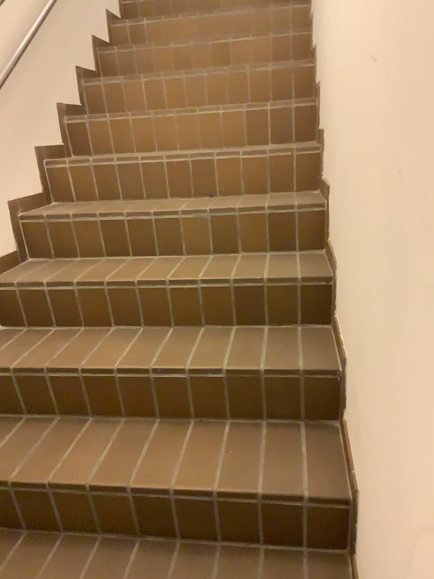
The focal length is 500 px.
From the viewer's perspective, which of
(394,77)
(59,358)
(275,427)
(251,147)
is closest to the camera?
(394,77)

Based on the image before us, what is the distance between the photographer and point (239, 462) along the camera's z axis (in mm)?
1278

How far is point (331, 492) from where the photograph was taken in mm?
1161

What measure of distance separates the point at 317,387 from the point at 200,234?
759 mm

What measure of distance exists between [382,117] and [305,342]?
34.3 inches

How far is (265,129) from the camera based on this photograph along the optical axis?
2.21 m

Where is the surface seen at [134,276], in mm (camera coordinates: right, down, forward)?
(-279, -43, 1685)

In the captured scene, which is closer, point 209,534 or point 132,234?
point 209,534

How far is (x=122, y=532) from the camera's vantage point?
51.0 inches

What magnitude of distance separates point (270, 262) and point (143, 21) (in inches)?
87.3

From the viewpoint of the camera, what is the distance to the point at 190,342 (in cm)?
157

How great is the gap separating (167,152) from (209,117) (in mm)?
340

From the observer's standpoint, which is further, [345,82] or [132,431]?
[132,431]

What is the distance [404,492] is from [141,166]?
5.78 feet

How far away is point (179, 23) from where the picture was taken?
10.1 ft

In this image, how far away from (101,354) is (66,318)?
11.3 inches

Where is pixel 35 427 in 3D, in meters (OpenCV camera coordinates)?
(-0.54, 0.41, 1.49)

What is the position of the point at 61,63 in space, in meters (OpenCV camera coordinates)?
(-0.73, -1.06, 2.33)

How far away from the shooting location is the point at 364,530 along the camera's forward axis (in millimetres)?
956

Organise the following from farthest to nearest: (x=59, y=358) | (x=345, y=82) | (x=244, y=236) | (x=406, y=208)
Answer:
(x=244, y=236)
(x=59, y=358)
(x=345, y=82)
(x=406, y=208)

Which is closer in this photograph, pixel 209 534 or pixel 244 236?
pixel 209 534

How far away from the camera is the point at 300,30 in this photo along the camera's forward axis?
284cm

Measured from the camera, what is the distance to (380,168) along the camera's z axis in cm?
77
